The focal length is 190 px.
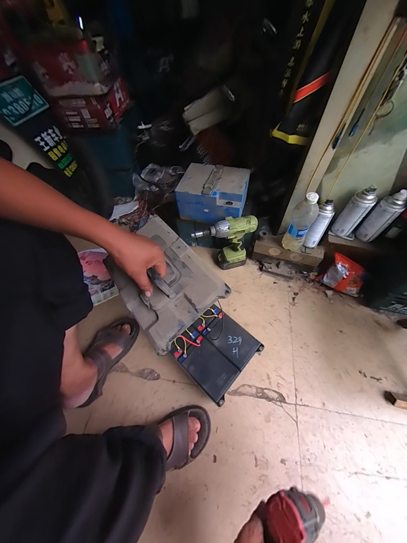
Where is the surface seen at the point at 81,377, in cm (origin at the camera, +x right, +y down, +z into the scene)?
(-32.9, 28.7, 51.6)

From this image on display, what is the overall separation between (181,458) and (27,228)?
0.606m

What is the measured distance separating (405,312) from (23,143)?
1.450 metres

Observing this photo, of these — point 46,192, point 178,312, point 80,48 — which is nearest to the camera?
point 46,192

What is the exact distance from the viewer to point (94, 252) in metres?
0.855

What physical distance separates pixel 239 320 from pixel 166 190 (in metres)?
0.731

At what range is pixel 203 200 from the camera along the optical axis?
0.643m

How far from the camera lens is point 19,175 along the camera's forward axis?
0.909ft

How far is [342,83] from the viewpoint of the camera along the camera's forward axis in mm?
403

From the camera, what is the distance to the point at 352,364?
1.972 ft

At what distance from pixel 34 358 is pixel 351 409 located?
80.0 centimetres

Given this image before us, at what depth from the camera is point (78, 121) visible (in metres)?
0.757

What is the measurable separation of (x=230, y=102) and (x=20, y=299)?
84.6 cm

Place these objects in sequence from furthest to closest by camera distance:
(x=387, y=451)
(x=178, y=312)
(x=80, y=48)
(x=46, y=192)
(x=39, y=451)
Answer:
1. (x=80, y=48)
2. (x=387, y=451)
3. (x=178, y=312)
4. (x=46, y=192)
5. (x=39, y=451)

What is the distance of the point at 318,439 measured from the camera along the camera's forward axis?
20.06 inches

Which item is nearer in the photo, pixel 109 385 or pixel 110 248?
pixel 110 248

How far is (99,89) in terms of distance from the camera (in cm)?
64.7

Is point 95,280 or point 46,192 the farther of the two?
point 95,280

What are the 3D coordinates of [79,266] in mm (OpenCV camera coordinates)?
(-248, -11, 382)

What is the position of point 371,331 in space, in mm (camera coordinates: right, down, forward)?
(578, 205, 655)

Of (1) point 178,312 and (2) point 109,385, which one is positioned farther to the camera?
(2) point 109,385

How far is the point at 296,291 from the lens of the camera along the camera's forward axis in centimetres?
73.8

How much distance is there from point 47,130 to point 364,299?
1.294 m
